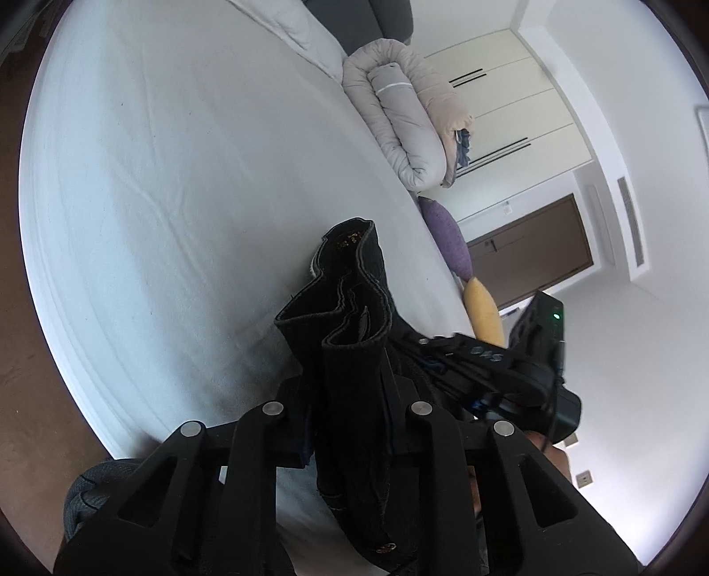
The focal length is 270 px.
Report the depth value at the white bed at (177, 177).
=> Approx. 4.4 inches
the rolled beige duvet at (399, 111) further than 19 inches from cam
Return a boolean.
=> True
Ranking the wardrobe at (510, 89) and the purple pillow at (447, 239) by distance from the camera, which comes out farther?
=> The wardrobe
